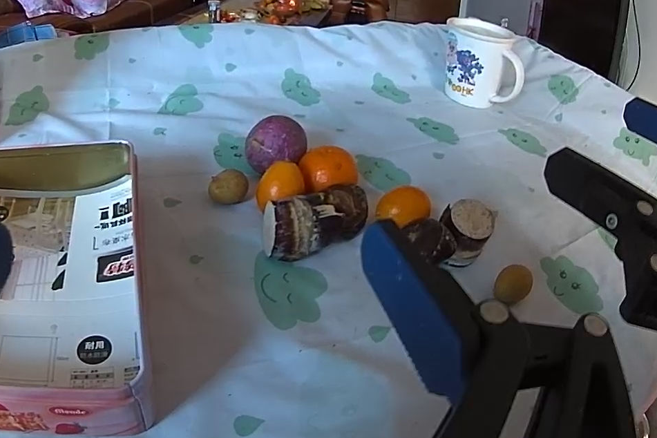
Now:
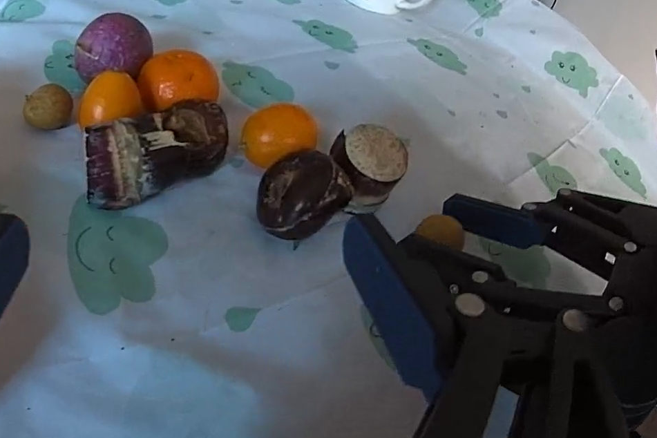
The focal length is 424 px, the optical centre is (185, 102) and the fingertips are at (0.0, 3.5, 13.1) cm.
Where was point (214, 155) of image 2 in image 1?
[357, 223]
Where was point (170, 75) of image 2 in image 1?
[324, 165]
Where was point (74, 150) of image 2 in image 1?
[252, 220]
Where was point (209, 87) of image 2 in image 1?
[352, 174]
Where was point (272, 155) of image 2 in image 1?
[399, 223]
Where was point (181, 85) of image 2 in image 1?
[333, 172]
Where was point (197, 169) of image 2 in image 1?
[346, 234]
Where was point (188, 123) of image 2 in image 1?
[341, 200]
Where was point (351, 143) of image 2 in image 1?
[455, 212]
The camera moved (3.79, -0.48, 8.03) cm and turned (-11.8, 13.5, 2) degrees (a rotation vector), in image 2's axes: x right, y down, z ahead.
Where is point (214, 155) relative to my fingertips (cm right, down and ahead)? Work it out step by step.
Match in image 1: (357, 223)
Lens distortion: too large to triangulate
Depth ≈ 20.6 cm
Right of the camera = (x - centre x) · depth / focal length = (214 - 185) · 20.6 / 424 = 1.4 cm
Down from the camera = (y - centre y) · depth / focal length = (155 - 102) · 20.6 / 424 = 2.6 cm
From the fingertips = (right, down, depth) - fingertips = (1.4, 2.6, 20.6) - (0.0, 3.5, 13.1) = (1.4, -0.9, 7.5) cm
Between the fingers? no
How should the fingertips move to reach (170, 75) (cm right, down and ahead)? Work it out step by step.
Match in image 1: (324, 165)
Lens distortion: too large to triangulate
Depth ≈ 23.3 cm
Right of the camera = (x - centre x) · depth / focal length = (170 - 185) · 23.3 / 424 = -0.8 cm
Down from the camera = (y - centre y) · depth / focal length = (75 - 102) · 23.3 / 424 = -1.5 cm
From the fingertips = (right, down, depth) - fingertips = (-0.8, -1.5, 23.3) - (0.0, 3.5, 13.1) = (-0.8, -5.0, 10.2) cm
Between the fingers? no
